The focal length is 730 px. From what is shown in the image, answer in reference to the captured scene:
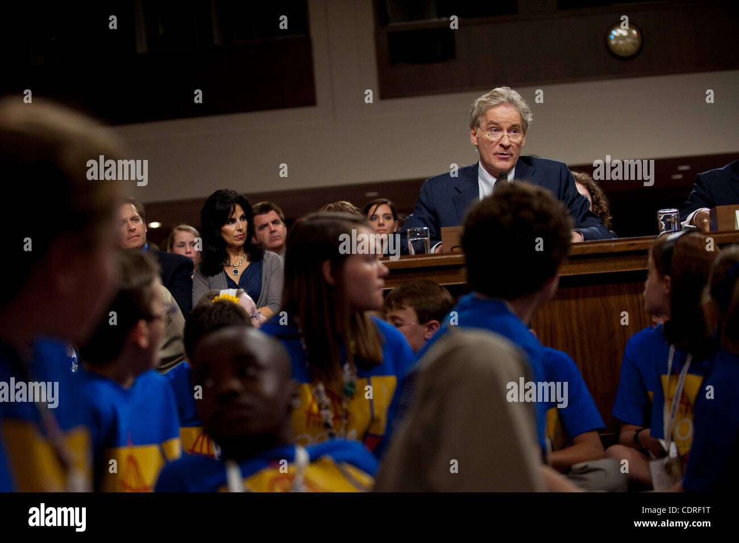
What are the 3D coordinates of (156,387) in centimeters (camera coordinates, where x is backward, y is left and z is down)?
(-165, 48, 26)

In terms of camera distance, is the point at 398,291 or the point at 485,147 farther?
the point at 485,147

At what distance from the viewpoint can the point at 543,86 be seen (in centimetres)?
645

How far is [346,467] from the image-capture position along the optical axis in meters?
1.14

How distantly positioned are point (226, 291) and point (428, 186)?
100 centimetres

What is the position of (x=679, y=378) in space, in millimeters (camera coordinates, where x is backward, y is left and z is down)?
(-1869, -790, 273)

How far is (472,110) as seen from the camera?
3.15 m

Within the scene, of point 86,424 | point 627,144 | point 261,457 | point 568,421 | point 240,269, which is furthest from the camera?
point 627,144

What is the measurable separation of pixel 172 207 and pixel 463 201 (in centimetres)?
437

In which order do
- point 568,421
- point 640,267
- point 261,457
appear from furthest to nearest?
point 640,267 > point 568,421 > point 261,457

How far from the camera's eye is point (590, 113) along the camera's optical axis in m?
6.43

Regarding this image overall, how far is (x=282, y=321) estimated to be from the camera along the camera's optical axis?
175 cm

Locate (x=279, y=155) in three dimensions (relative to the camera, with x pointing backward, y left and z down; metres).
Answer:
(-6.56, 0.80, -1.04)

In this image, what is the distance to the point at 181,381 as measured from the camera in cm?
205

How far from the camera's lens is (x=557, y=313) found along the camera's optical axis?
262cm

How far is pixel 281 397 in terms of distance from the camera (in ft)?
3.76

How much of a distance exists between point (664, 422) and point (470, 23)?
5336 mm

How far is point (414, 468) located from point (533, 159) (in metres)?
2.46

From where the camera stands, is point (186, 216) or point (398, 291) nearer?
point (398, 291)

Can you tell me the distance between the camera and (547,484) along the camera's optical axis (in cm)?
108

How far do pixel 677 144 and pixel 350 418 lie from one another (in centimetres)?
568

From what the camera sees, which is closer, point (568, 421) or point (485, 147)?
point (568, 421)

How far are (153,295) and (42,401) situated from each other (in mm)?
836
